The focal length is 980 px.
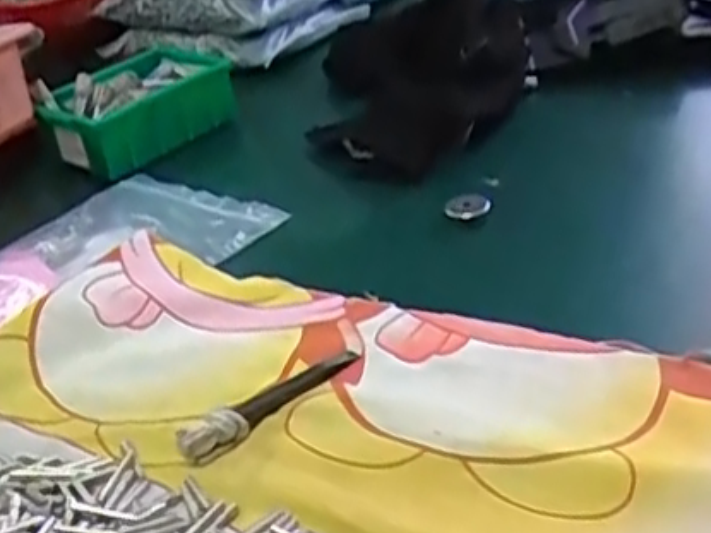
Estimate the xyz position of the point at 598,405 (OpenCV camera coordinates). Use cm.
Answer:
(11.4, 6.5, 45.7)

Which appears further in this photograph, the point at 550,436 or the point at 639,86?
the point at 639,86

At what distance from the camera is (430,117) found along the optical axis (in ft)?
2.362

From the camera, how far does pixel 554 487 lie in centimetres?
41.4

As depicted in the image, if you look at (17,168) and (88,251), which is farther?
(17,168)

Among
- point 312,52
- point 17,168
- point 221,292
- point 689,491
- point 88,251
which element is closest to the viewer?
point 689,491

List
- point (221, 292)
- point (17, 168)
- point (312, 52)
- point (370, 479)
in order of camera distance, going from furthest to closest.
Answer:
point (312, 52)
point (17, 168)
point (221, 292)
point (370, 479)

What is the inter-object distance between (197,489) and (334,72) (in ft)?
1.639

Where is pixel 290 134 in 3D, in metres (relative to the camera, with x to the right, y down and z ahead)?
(-0.061, -0.123, 0.918)

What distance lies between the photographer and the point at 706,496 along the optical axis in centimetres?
39.3

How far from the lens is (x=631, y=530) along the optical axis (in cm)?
39.0

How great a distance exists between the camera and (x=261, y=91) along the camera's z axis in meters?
0.919

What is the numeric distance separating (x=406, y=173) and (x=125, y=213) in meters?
0.201

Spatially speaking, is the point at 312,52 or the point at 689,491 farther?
the point at 312,52

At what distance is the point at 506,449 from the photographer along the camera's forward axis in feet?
1.418

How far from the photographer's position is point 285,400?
49.8 centimetres

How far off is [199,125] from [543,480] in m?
0.488

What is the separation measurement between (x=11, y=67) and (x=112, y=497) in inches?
15.62

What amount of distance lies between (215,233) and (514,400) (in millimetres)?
272

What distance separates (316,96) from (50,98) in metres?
0.231

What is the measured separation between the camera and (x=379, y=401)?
48.6cm

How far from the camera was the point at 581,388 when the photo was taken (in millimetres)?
469

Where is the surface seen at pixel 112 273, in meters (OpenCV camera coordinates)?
(-0.146, 0.004, 0.592)
